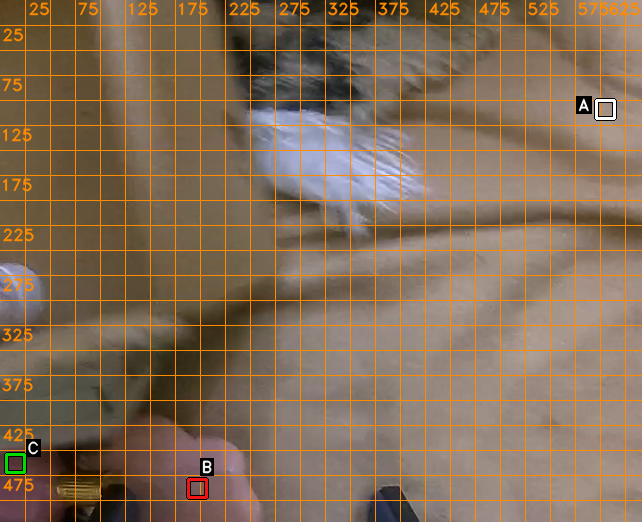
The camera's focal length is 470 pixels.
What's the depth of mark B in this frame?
Maybe 10.4 cm.

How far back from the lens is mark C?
Maybe 10.2 cm.

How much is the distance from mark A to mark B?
~18.2 cm

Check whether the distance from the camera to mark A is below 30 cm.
yes

